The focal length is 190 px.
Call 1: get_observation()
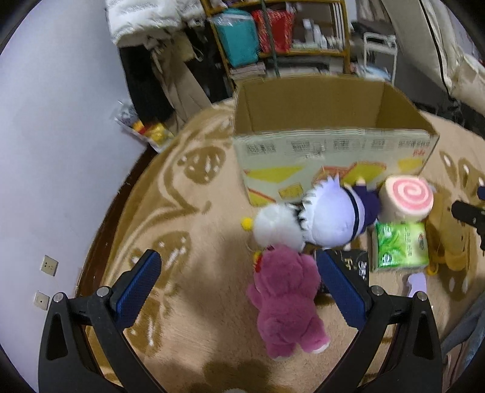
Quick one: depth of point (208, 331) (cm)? 16.8 cm.
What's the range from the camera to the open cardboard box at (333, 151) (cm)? 15.8 cm.
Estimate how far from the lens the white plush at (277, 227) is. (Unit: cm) 18.1 cm.
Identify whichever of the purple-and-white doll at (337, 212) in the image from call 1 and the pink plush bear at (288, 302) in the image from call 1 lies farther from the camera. The purple-and-white doll.
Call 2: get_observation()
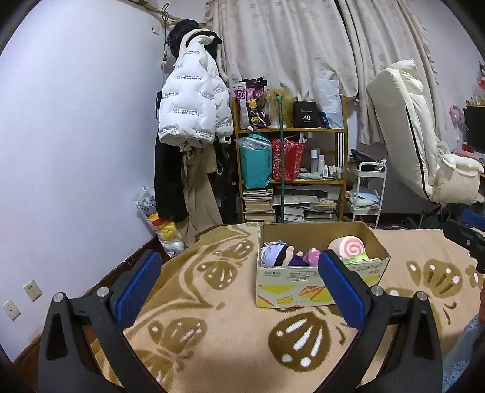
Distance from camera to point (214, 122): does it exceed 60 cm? Yes.
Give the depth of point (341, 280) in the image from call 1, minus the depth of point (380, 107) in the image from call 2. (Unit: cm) -77.0 cm.
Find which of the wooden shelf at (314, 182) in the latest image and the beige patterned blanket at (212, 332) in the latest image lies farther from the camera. The wooden shelf.
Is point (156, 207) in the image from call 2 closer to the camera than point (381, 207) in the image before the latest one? No.
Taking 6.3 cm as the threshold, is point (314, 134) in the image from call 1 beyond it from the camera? Yes.
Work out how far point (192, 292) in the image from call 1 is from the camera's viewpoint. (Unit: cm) 20.1 cm.
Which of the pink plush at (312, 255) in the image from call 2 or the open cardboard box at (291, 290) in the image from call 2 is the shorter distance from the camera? The open cardboard box.
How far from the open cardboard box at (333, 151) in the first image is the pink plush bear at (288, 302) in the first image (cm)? 14.3 cm.
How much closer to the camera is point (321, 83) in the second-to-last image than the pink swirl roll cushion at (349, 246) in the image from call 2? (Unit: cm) 10.8 cm.
